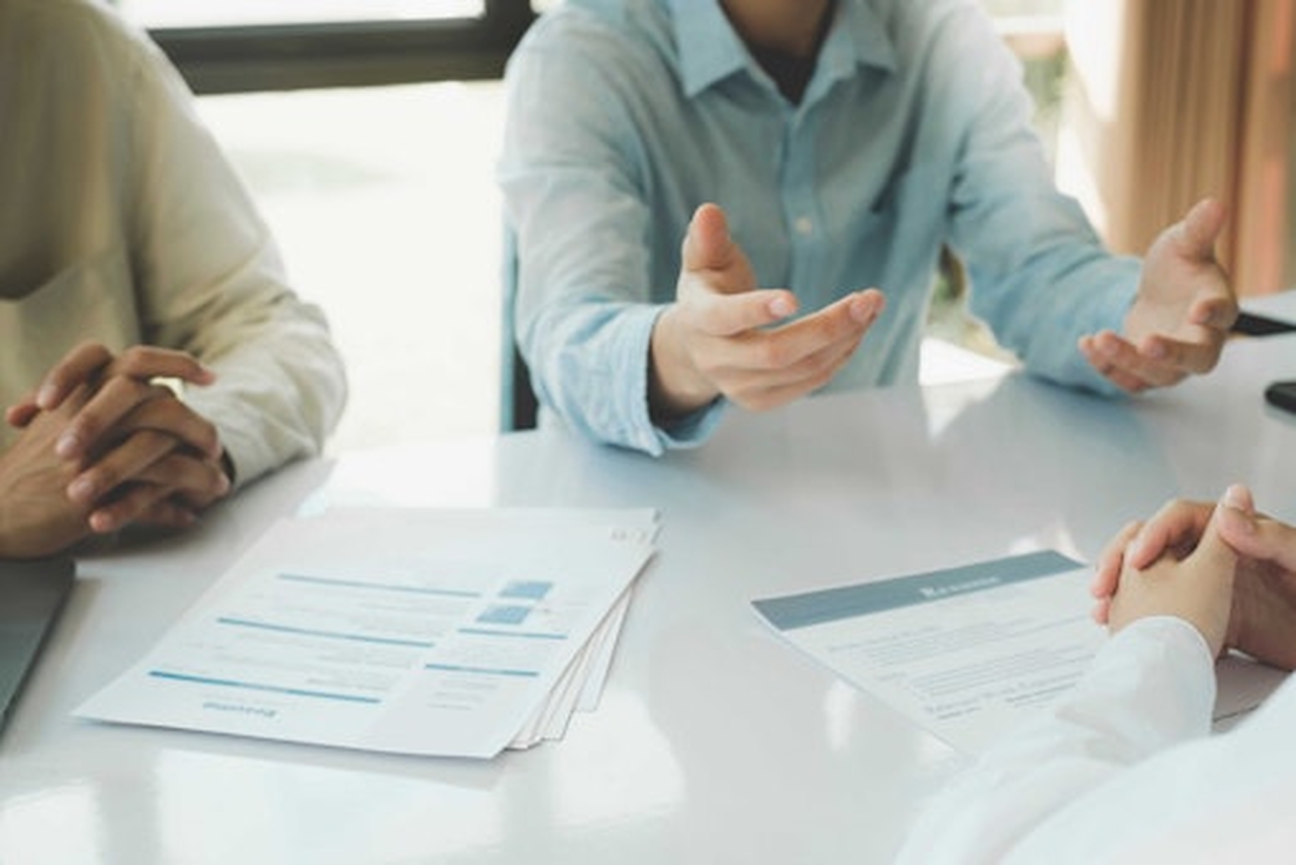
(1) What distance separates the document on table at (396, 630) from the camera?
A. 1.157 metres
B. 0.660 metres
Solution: A.
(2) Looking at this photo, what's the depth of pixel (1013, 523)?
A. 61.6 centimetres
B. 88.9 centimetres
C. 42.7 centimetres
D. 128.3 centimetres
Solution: D.
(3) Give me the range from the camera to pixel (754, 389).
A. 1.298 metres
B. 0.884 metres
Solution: A.
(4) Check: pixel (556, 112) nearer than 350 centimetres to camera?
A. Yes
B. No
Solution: A.
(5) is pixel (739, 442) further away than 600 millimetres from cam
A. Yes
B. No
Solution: A.
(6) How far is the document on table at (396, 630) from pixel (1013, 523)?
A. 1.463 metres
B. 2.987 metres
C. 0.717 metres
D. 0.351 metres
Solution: D.
